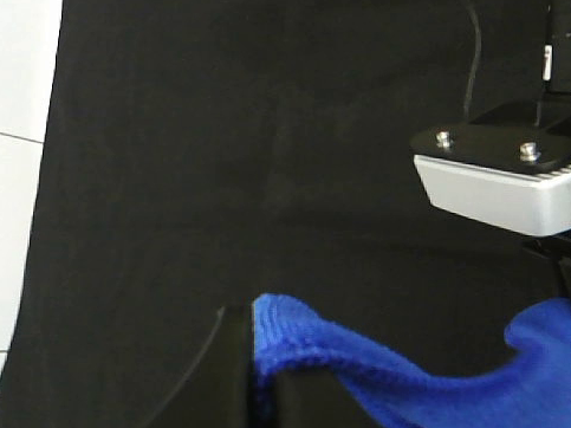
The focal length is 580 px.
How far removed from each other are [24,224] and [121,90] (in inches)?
14.27

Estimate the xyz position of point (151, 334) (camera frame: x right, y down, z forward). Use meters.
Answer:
(-0.194, 0.174, 0.847)

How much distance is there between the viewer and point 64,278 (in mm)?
1021

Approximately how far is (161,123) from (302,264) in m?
0.356

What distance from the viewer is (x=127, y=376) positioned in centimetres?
87.5

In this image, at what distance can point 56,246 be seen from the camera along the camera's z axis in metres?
1.051

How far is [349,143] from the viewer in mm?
661

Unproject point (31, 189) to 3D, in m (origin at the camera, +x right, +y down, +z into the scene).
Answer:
(-0.508, -0.048, 1.146)

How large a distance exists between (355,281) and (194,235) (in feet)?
0.893

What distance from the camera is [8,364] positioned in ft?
3.633

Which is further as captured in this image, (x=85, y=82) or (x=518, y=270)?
(x=85, y=82)

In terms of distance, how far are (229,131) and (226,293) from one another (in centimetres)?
21.8

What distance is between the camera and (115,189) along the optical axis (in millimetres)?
954

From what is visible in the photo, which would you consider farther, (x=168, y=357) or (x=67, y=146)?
(x=67, y=146)

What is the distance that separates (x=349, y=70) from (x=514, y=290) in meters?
0.301

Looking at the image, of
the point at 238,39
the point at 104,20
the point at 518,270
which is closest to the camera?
the point at 518,270

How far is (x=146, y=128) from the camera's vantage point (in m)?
0.917

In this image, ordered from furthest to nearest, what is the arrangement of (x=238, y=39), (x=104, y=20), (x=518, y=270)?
1. (x=104, y=20)
2. (x=238, y=39)
3. (x=518, y=270)

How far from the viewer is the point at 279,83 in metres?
0.740

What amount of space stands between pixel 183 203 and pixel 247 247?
0.147 metres

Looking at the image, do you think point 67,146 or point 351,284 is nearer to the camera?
point 351,284

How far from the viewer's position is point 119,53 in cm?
99.2

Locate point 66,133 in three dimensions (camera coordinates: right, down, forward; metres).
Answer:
(-0.410, -0.152, 1.075)
